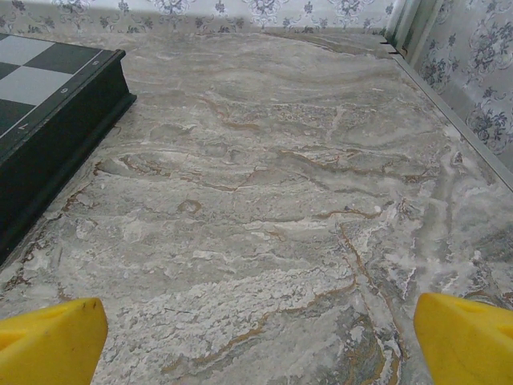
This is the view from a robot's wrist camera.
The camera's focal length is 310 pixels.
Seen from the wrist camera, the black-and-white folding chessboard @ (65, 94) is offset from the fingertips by 0.126 metres to the left.
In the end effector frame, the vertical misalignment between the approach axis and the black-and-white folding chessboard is 0.044 metres up.
